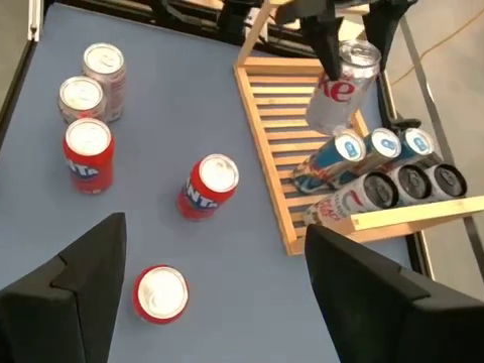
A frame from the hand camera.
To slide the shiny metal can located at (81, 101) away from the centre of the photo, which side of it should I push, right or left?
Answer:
Right
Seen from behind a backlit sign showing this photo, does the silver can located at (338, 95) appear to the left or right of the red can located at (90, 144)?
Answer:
Left
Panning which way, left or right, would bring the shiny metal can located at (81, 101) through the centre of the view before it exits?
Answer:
Left
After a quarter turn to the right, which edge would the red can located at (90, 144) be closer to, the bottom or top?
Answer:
Top
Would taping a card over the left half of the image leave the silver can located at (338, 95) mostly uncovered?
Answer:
Yes
